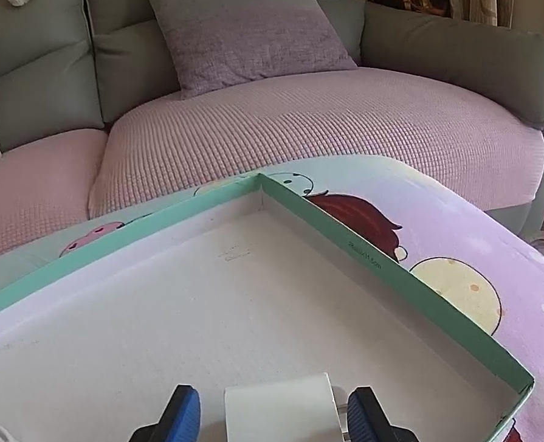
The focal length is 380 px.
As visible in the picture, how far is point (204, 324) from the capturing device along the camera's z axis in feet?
0.653

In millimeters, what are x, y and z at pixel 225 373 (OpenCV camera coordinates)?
(-23, 74, 170)

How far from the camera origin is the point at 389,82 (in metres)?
0.682

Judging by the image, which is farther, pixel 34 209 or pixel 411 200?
pixel 34 209

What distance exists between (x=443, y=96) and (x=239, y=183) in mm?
520

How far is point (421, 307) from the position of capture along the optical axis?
0.173 metres

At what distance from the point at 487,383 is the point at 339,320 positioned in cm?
8.5

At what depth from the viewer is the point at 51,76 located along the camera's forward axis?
76.1 centimetres

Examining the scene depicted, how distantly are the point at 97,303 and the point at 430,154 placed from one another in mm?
463

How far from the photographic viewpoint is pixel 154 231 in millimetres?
254

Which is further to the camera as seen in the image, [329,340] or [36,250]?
[36,250]

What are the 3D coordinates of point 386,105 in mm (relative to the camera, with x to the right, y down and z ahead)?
(177, -189, 556)

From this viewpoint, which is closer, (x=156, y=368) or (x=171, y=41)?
(x=156, y=368)

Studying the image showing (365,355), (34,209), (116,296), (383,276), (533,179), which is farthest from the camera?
(533,179)

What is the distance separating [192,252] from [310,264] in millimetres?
82

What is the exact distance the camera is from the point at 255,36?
74.4 cm

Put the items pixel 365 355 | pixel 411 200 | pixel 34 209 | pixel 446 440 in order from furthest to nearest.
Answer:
pixel 34 209
pixel 411 200
pixel 365 355
pixel 446 440

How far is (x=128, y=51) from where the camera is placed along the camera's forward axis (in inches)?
31.41

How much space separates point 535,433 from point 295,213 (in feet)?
0.651

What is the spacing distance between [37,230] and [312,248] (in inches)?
13.12

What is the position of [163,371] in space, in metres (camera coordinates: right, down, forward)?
(-0.056, 0.075, 0.174)

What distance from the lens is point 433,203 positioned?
28.8 centimetres

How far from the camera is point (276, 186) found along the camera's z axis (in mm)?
269
